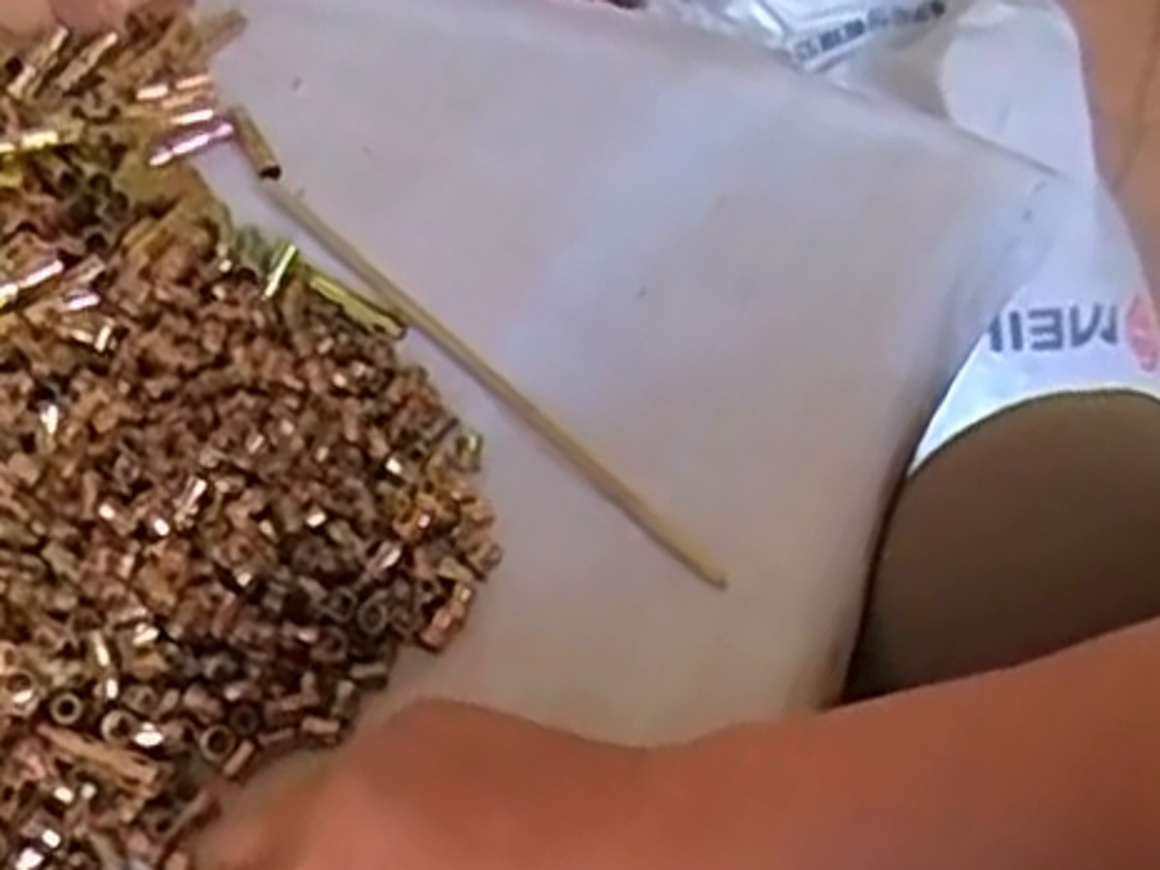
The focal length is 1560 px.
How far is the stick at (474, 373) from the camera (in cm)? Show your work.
Endpoints: (264, 184), (724, 586)
Actual size ≈ 20.4 cm
Size in the image = √((724 - 264)² + (586 - 184)²) = 611 px
Depth = focal length · actual size / size in the image = 1560 · 20.4 / 611 = 52.1 cm
